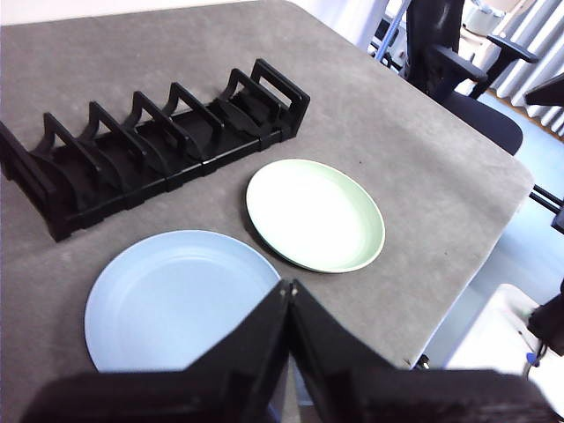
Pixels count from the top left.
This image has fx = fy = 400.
> Right or left: which way to slide the gripper toward the blue plate @ (177, 299)?
Left
> Does the TCP fall short of the blue plate @ (177, 299) after 20 cm along its heading?
Yes
> in gripper frame, up/down to the blue plate @ (177, 299)?
Down: 16.1 cm
